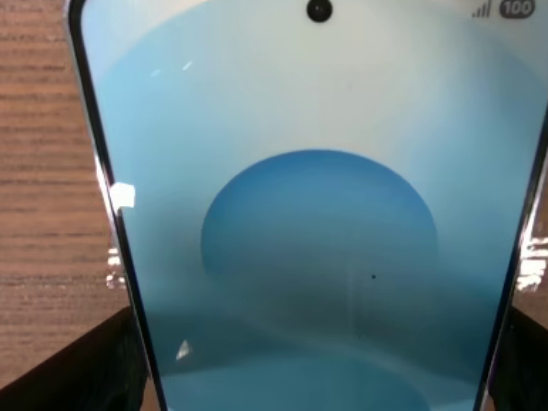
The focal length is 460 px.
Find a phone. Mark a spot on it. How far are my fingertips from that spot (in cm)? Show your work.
Where the fingertips would meet: at (315, 331), depth ≈ 9.5 cm
Phone: at (323, 100), depth ≈ 7.0 cm
Ahead = object depth - fingertip depth = 7.0 - 9.5 = -2.5 cm
Right of the fingertips ≈ 0.2 cm
Down from the fingertips ≈ -4.4 cm
Distance = √(ahead² + right² + down²) = √((-2.5)² + 0.2² + (-4.4)²) = 5.1 cm
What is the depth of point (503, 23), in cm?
6.6
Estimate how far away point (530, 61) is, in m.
0.07
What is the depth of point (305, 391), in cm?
9.5
